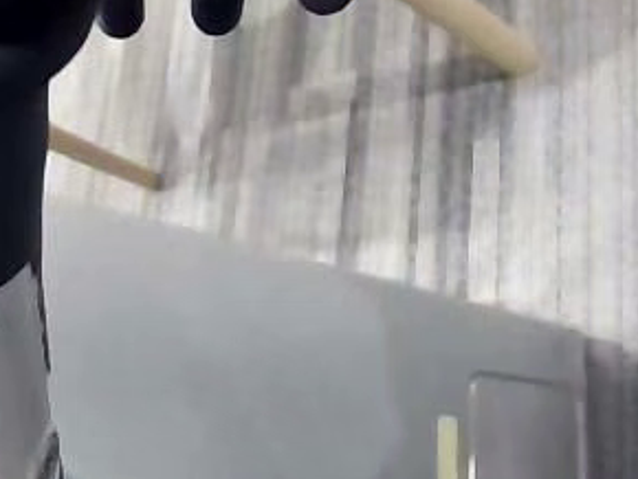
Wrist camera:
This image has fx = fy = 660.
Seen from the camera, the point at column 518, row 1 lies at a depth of 0.67 m.
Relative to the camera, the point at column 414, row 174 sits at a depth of 0.70 m.
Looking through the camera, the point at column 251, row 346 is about 0.27 m away.
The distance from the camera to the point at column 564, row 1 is 0.65 m.
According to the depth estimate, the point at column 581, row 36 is 0.64 m from the camera.
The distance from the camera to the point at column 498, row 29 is 0.62 m.
